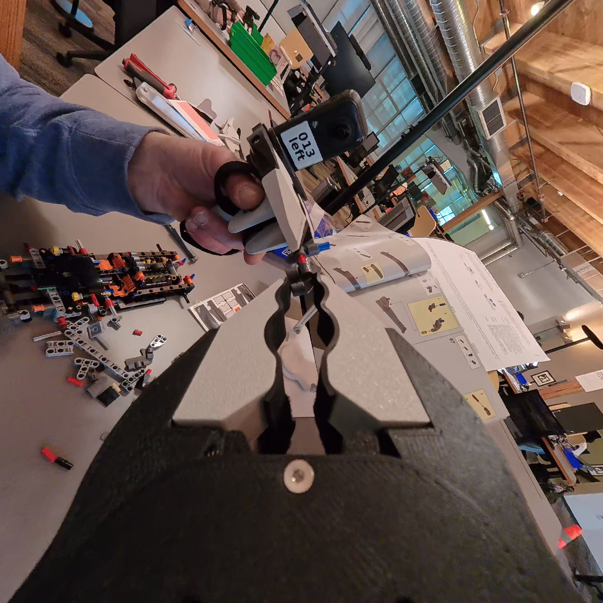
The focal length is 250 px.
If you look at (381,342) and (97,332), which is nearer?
(381,342)

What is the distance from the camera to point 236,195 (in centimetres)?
18.9

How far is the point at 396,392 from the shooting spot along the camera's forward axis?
0.07 m

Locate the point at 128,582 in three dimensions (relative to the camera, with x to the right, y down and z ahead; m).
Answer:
(-0.026, 0.042, 0.038)

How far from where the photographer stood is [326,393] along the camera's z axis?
7.2 centimetres

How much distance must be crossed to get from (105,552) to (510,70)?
6.76 metres

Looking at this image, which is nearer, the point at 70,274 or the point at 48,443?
the point at 48,443

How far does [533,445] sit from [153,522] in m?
4.16

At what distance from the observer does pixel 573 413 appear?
3125 mm

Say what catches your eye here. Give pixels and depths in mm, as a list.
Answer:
- open instruction booklet [424,313]: 430 mm
- dark grey connector [298,283]: 142 mm
- grey table [39,408]: 256 mm
- grey-and-blue pin [315,248]: 158 mm

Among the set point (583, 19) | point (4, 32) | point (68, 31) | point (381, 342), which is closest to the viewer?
point (381, 342)

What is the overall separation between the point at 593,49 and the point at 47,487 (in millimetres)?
5572

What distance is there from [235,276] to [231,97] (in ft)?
3.60

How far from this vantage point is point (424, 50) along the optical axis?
193.11 inches

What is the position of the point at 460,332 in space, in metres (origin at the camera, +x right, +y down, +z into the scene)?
(0.263, 0.051, 0.419)

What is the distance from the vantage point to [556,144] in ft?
13.17

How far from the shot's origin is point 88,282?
0.31 m

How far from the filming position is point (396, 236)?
50.4 centimetres
